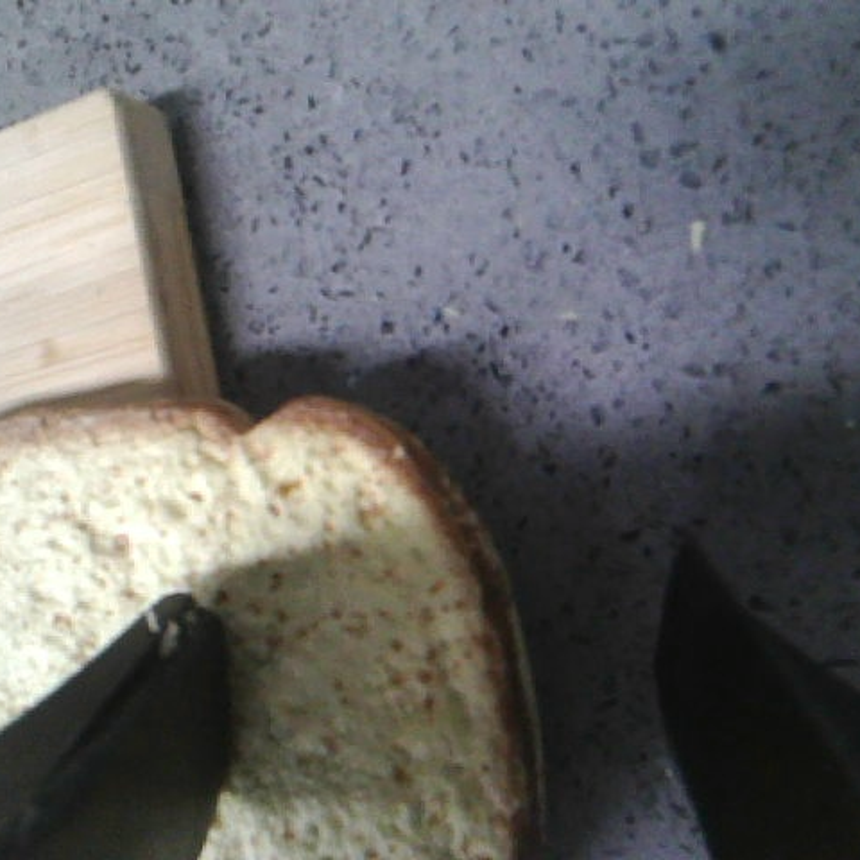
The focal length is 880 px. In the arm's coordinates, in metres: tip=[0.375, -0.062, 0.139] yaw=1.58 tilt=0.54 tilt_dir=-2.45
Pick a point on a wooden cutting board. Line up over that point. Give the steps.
Wooden cutting board: at (20, 267)
Spot straight below the gripper: (437, 651)
Gap right in the image: about -0.082 m
Gap up in the image: about 0.062 m
Image right, in the arm's axes = (cos(yaw), sin(yaw)) = (cos(1.58), sin(1.58)) = (-0.009, 1.000)
Image up, in the arm's axes = (-sin(yaw), cos(yaw)) = (-1.000, -0.009)
Move = gap right * image right + gap up * image up = -0.082 * (-0.009, 1.000) + 0.062 * (-1.000, -0.009) = (-0.061, -0.083) m
Target = tip + move = (0.375, -0.062) + (-0.061, -0.083) = (0.314, -0.145) m
Length of the move = sqrt((-0.061)^2 + (-0.083)^2) = 0.103 m
Lined up before the move (within 0.02 m)? 0.103 >= 0.02, so no
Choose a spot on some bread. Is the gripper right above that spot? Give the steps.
Bread: at (13, 541)
Spot straight below the gripper: (437, 651)
Gap right in the image: about -0.070 m
Gap up in the image: about 0.014 m
Image right, in the arm's axes = (cos(yaw), sin(yaw)) = (cos(1.58), sin(1.58)) = (-0.009, 1.000)
Image up, in the arm's axes = (-sin(yaw), cos(yaw)) = (-1.000, -0.009)
Move = gap right * image right + gap up * image up = -0.070 * (-0.009, 1.000) + 0.014 * (-1.000, -0.009) = (-0.013, -0.070) m
Target = tip + move = (0.375, -0.062) + (-0.013, -0.070) = (0.362, -0.132) m
Length of the move = sqrt((-0.013)^2 + (-0.070)^2) = 0.071 m
Lined up (within 0.02 m)? 0.071 >= 0.02, so no
